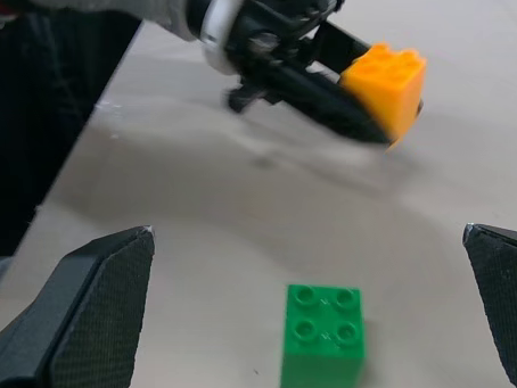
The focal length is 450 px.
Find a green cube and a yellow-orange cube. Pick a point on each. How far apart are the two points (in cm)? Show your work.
Green cube: pixel (325, 338), depth ≈ 17.2 cm
Yellow-orange cube: pixel (386, 85), depth ≈ 23.1 cm
Difference across the image ≈ 11.7 cm
Depth difference = 23.1 - 17.2 = 5.9 cm
Straight-line distance = √(difference across the image² + depth difference²) = √(11.7² + 5.9²) = 13.1 cm
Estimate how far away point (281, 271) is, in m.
0.237
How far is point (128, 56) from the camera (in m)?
0.411
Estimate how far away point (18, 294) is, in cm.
23.8
